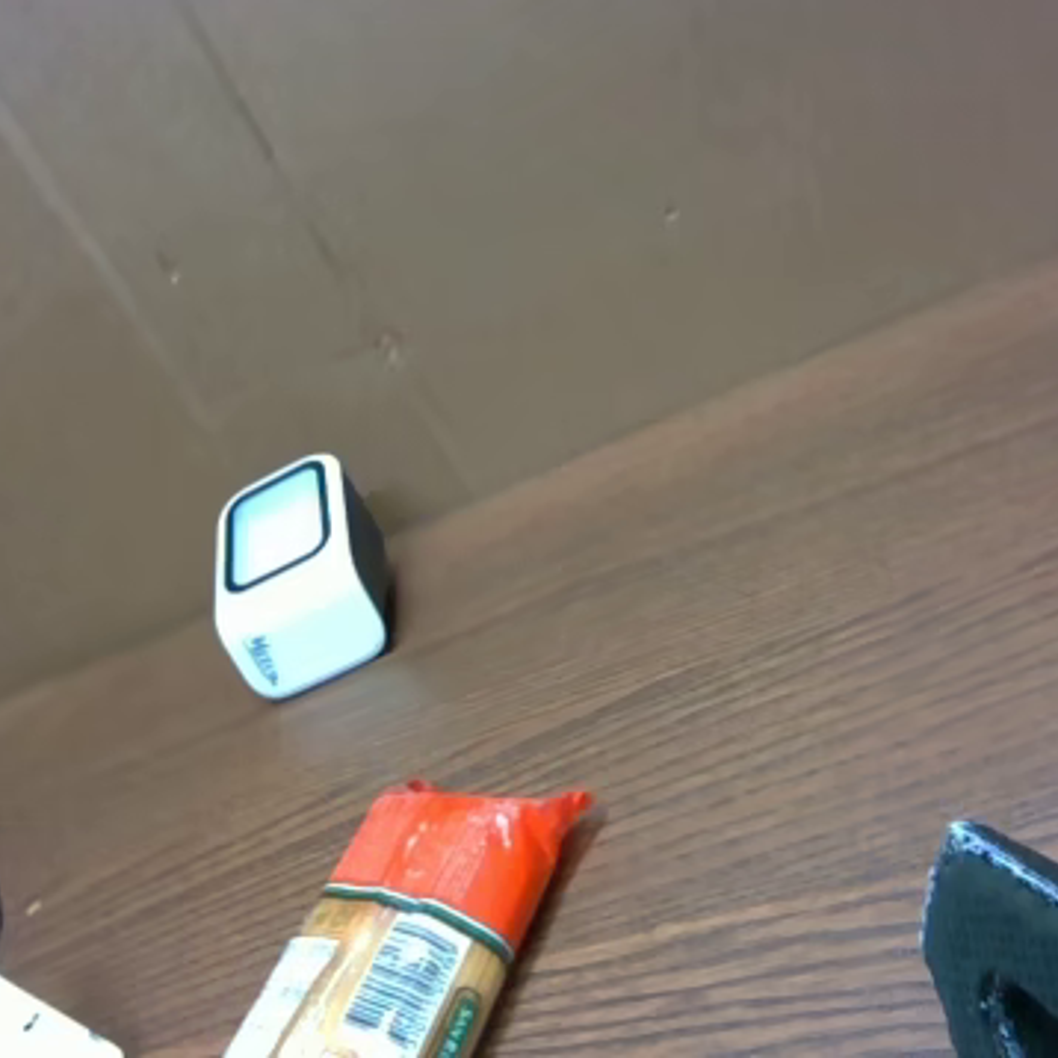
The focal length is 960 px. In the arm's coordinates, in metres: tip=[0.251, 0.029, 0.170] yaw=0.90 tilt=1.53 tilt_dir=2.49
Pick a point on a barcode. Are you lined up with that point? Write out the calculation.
Barcode: pixel (388, 994)
Going straight down, the gripper lands: below the image
Offset right in the image ≈ -0.105 m
Offset up in the image ≈ 0.123 m
Image right, in the arm's axes = (cos(yaw), sin(yaw)) = (cos(0.90), sin(0.90)) = (0.622, 0.783)
Image up, in the arm's axes = (-sin(yaw), cos(yaw)) = (-0.783, 0.622)
Move = offset right × image right + offset up × image up = -0.105 × (0.622, 0.783) + 0.123 × (-0.783, 0.622) = (-0.162, -0.006) m
Target = tip + move = (0.251, 0.029) + (-0.162, -0.006) = (0.089, 0.023) m
Distance to move = √((-0.162)² + (-0.006)²) = 0.162 m
Lined up (within 0.02 m)? 0.162 ≥ 0.02, so no
